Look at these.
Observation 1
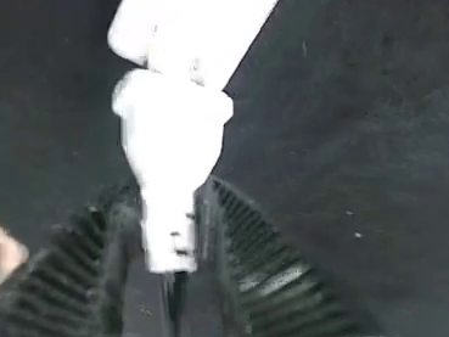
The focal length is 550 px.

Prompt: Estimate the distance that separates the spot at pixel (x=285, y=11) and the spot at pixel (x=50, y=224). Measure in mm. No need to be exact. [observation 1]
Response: roughly 100mm

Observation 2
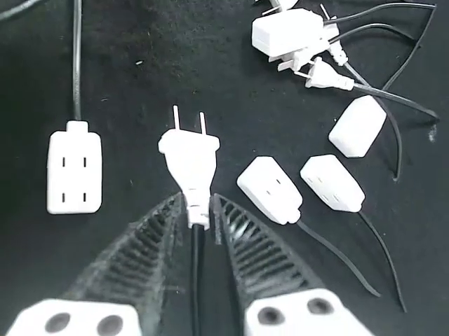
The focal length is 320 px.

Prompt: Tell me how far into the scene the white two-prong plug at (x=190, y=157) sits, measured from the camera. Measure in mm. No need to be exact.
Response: roughly 125mm

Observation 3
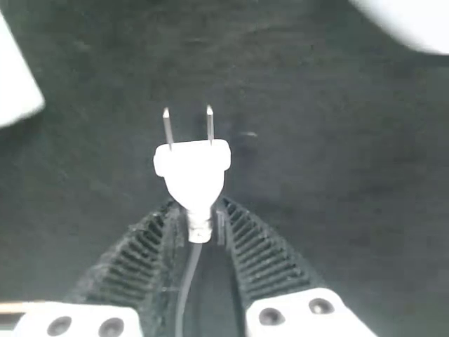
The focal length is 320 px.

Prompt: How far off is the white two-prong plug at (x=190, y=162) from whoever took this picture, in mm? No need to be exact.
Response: roughly 103mm

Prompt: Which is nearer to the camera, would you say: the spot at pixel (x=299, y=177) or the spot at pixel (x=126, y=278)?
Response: the spot at pixel (x=126, y=278)

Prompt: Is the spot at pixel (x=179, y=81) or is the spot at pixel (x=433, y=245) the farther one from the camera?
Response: the spot at pixel (x=433, y=245)

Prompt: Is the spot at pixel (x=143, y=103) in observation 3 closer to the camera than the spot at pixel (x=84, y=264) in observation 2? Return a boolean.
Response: true

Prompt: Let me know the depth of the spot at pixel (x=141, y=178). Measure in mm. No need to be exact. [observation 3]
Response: roughly 123mm

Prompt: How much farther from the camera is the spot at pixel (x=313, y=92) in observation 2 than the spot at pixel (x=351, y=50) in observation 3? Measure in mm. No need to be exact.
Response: 168mm

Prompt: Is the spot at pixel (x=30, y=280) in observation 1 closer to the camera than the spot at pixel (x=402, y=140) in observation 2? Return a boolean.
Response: true

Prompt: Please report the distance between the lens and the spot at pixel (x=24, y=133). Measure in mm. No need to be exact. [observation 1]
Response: roughly 160mm

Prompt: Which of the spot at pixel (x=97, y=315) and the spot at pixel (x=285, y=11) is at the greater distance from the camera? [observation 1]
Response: the spot at pixel (x=285, y=11)

